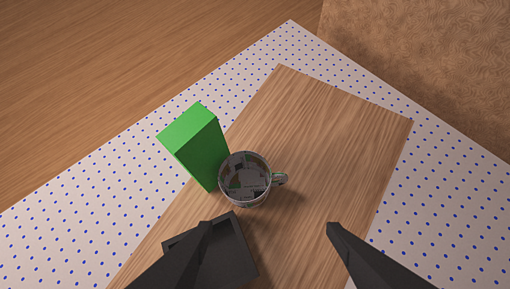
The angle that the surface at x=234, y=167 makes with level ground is 85 degrees.
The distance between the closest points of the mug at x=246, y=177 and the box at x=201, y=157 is 5 mm.
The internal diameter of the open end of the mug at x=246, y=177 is 80 mm.
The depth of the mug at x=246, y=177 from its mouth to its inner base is 72 mm.
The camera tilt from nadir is 26 degrees.
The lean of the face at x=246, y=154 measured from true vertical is 1 degree.
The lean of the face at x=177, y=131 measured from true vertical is 90 degrees.
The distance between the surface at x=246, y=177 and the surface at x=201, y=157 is 132 mm.
